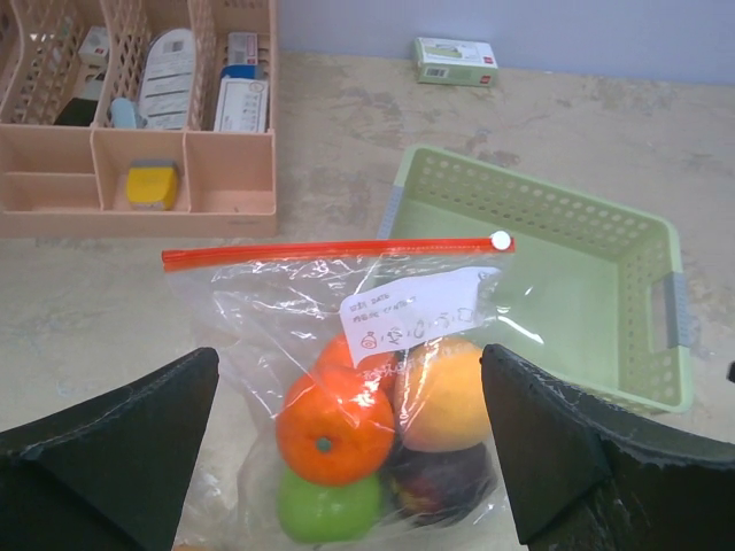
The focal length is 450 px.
Comparing the surface at (x=693, y=203) and the surface at (x=396, y=245), the smaller distance from the camera belongs to the surface at (x=396, y=245).
The camera's distance to the surface at (x=414, y=338) comes out to 29.8 centimeters.
In this image, the depth of the surface at (x=706, y=199) is roughly 60.9 centimeters.
The range from the camera to the surface at (x=59, y=281) is 42.5 centimeters.
Measured from the camera, the surface at (x=570, y=227) is 50.0 centimeters away.
The camera depth at the surface at (x=199, y=511) is 35.5 centimeters.
